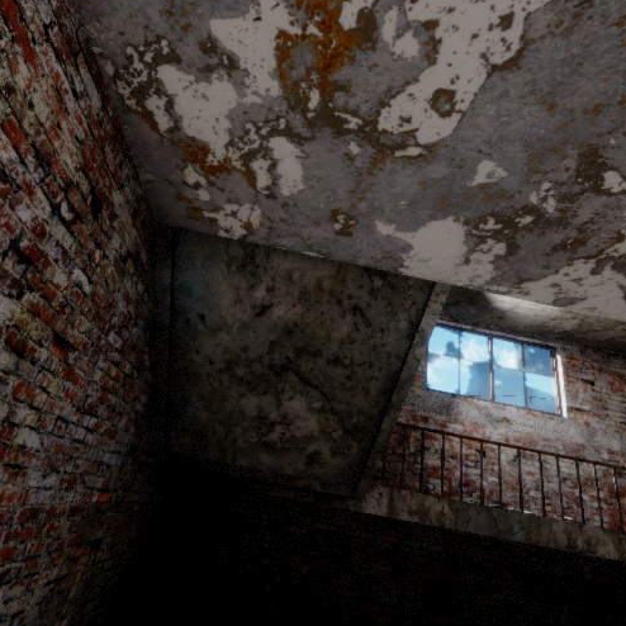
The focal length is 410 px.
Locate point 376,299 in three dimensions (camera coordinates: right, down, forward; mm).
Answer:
(546, -116, 3468)

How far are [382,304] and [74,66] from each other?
2583 mm

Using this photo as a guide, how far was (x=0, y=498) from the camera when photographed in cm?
195

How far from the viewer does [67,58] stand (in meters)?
1.78

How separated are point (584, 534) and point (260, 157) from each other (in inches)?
223

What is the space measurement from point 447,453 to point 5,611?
5986 mm

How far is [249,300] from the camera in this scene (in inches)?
140

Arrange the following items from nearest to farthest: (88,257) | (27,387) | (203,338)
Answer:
(27,387) < (88,257) < (203,338)

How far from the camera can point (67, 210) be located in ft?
6.59

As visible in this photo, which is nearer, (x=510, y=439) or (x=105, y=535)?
(x=105, y=535)

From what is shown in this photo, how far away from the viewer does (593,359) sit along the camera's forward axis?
779 cm

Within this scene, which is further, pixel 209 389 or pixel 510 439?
pixel 510 439

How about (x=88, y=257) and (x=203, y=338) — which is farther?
(x=203, y=338)

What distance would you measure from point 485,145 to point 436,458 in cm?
571

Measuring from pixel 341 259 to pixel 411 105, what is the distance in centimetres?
141

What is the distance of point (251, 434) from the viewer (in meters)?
4.32

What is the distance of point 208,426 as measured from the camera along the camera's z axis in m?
4.30

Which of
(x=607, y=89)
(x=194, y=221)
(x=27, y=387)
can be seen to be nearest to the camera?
(x=607, y=89)

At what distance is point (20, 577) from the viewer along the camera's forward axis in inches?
89.8

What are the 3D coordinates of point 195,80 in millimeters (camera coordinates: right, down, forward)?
(-583, -1157, 2004)

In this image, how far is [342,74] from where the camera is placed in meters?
1.85

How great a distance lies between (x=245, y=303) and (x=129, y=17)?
2.18 m

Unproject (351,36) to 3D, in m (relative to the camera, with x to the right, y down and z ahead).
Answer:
(0.16, -1.17, 1.70)
